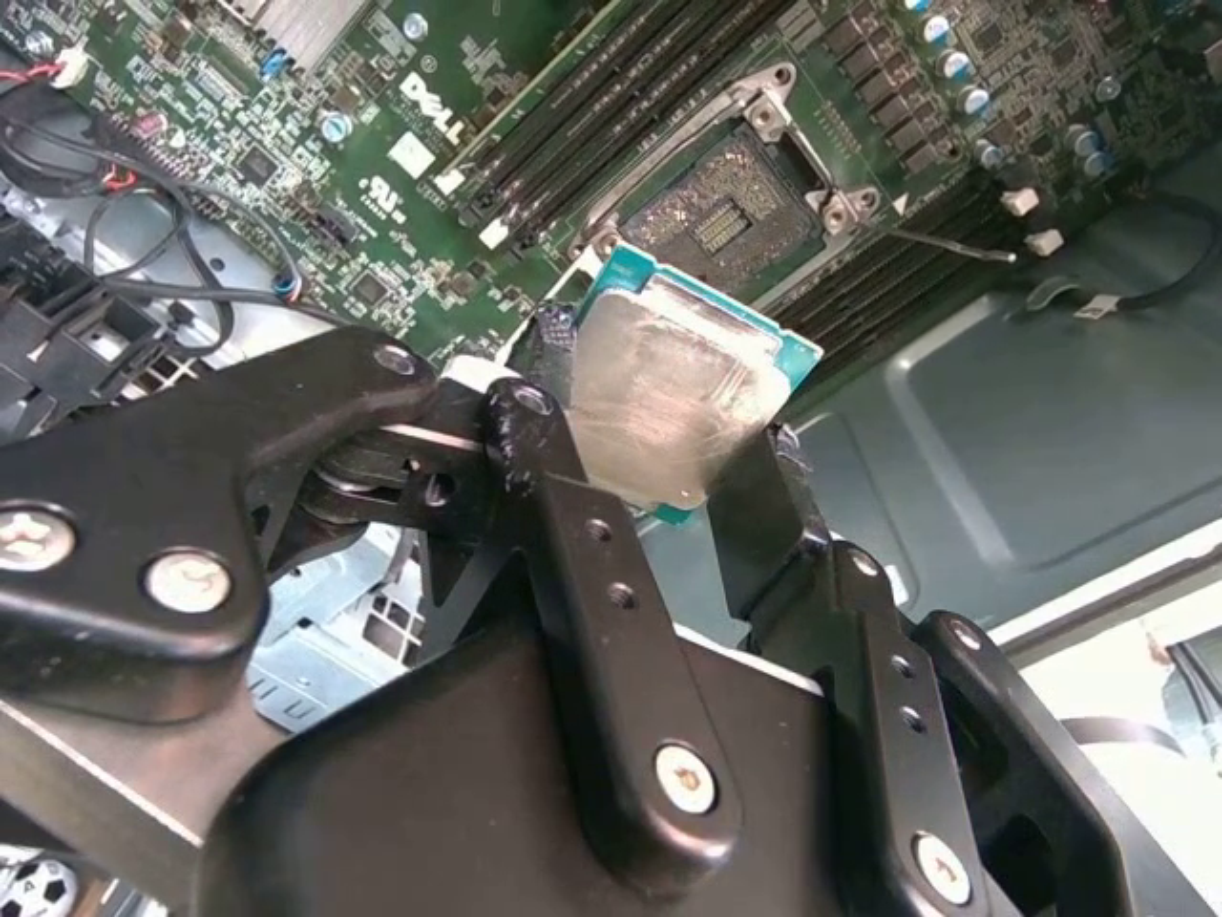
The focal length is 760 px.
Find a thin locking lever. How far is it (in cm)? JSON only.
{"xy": [955, 245], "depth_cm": 28.7}
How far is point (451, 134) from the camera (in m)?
0.270
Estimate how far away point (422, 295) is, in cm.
30.5
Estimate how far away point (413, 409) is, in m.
0.108
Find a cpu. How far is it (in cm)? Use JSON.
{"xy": [680, 390], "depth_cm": 14.4}
